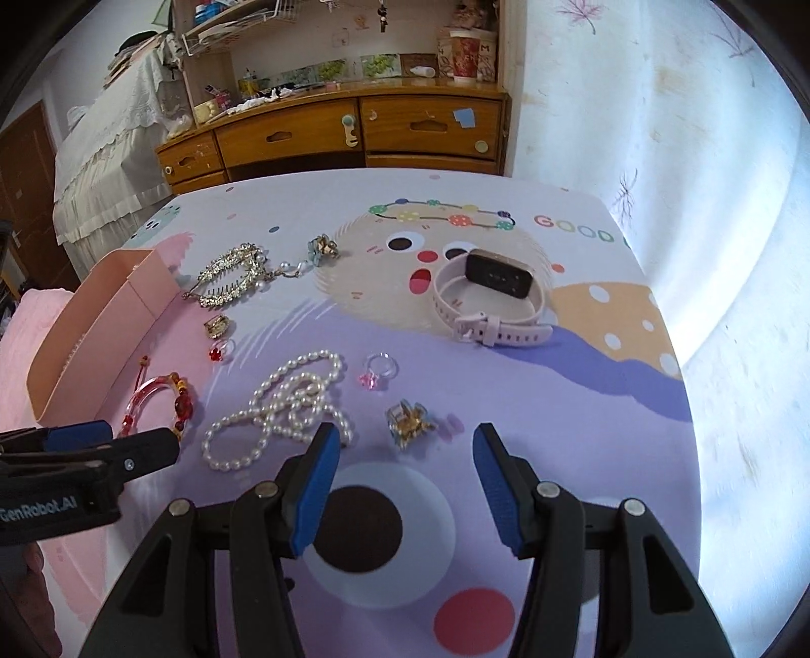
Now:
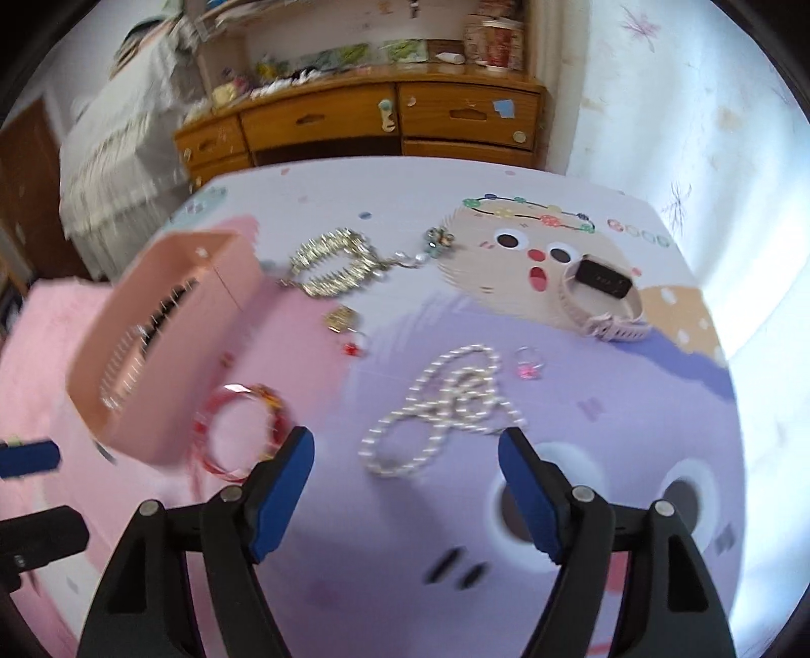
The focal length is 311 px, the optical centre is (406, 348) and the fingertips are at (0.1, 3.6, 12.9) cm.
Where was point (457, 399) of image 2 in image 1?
[291, 406]
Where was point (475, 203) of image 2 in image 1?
[382, 209]
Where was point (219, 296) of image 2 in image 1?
[134, 307]
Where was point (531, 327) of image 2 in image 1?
[394, 332]
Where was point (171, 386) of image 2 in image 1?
[93, 383]
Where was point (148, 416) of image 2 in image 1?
[73, 407]
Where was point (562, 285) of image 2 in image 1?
[434, 284]
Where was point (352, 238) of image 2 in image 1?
[250, 252]
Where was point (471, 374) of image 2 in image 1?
[308, 381]
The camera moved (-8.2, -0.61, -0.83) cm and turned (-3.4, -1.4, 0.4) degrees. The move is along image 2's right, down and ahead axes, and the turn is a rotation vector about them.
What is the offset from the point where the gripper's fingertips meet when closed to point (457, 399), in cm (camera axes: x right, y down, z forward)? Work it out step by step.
Match in image 1: (291, 406)
Lens distortion: small
Corrected for the turn = (291, 406) rotated by (3.4, 1.4, -0.4) degrees = (301, 387)
Parallax in x = 301 - 457 = -156 px
Pixels from centre = 301 - 406 = -105 px
Depth = (focal length * move right - pixels from centre * move ahead) / parallax = (311 * (-8.2) - (-105) * (-0.83)) / (-156) = (-2550.2 - 87.15) / (-156) = -2637.35 / (-156) = 16.9 cm
Right of the camera = (x - centre x) * depth / focal length = (457 - 406) * 16.9 / 311 = 2.8 cm
Down from the camera = (y - centre y) * depth / focal length = (399 - 348) * 16.9 / 311 = 2.8 cm
From the fingertips = (right, down, depth) - fingertips = (2.8, 2.8, 16.9) - (0.1, 3.6, 12.9) = (2.7, -0.8, 4.0) cm
Would closing now pinch that exact spot? no
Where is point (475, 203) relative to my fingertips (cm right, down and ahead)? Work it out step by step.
Match in image 1: (382, 209)
Lens distortion: too large to triangulate
Depth ≈ 26.4 cm
Right of the camera ≈ 6.5 cm
Down from the camera ≈ -13.7 cm
From the fingertips = (right, down, depth) - fingertips = (6.5, -13.7, 26.4) - (0.1, 3.6, 12.9) = (6.4, -17.3, 13.5) cm
Would closing now pinch that exact spot? no
